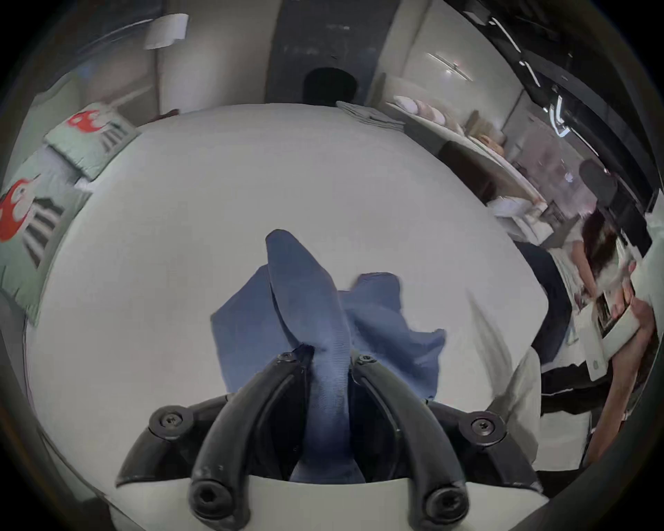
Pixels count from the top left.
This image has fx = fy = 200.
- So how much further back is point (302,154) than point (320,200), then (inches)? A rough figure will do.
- about 4 inches
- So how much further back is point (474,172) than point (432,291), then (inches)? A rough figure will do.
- about 38 inches
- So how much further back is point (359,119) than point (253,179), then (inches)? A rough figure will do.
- about 18 inches
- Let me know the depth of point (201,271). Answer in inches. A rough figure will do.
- about 9 inches
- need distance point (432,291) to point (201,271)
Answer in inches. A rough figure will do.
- about 14 inches
